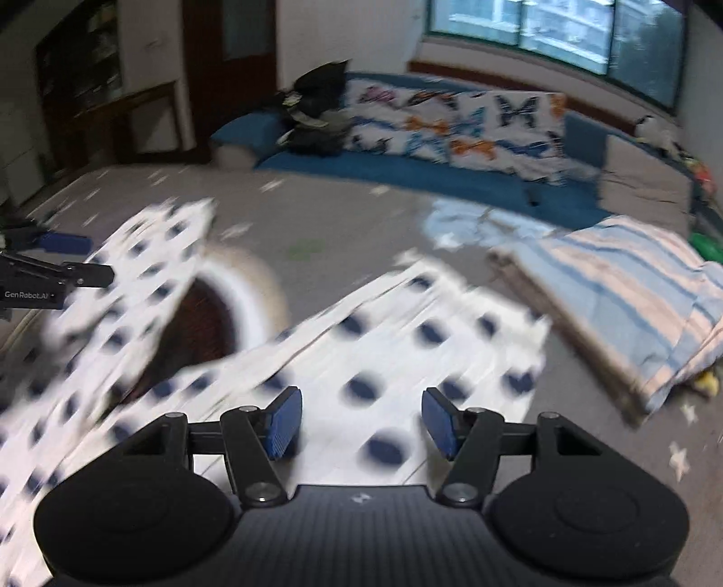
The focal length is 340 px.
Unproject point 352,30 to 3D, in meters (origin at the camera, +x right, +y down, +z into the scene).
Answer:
(-0.053, -1.614, 1.415)

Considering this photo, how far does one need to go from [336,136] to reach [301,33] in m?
0.942

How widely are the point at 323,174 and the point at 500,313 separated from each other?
1144 mm

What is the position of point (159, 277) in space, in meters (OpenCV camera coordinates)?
(-0.183, -0.032, 0.263)

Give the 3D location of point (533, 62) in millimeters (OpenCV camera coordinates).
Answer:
(1142, -1653, 1537)

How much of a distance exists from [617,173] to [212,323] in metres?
1.826

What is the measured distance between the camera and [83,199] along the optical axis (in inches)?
16.67

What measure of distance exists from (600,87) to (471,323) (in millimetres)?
2482

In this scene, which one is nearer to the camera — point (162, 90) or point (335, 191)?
point (335, 191)

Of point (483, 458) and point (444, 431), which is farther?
point (444, 431)

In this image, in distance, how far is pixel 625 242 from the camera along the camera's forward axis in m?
0.238

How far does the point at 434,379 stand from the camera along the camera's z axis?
196mm

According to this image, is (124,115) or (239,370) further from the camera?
(124,115)

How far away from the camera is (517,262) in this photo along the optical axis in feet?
0.844

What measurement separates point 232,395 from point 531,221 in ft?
1.184

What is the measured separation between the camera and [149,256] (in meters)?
0.285

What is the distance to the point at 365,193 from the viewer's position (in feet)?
1.246

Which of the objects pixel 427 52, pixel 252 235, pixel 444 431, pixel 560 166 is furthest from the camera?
pixel 427 52

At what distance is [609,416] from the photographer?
172 millimetres

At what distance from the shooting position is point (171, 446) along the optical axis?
0.067 metres

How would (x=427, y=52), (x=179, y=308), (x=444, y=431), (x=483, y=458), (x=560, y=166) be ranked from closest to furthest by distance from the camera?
(x=483, y=458) < (x=444, y=431) < (x=179, y=308) < (x=560, y=166) < (x=427, y=52)

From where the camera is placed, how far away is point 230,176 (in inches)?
16.83

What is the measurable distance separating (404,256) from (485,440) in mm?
228
